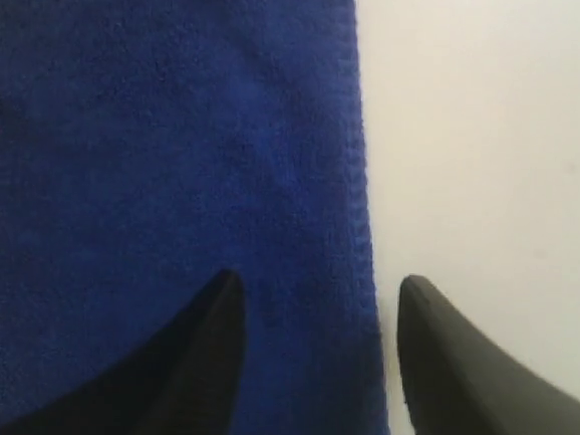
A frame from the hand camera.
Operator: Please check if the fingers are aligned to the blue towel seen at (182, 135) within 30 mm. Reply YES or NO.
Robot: NO
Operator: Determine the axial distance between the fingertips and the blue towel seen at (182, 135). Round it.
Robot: 3 cm along the approach axis.
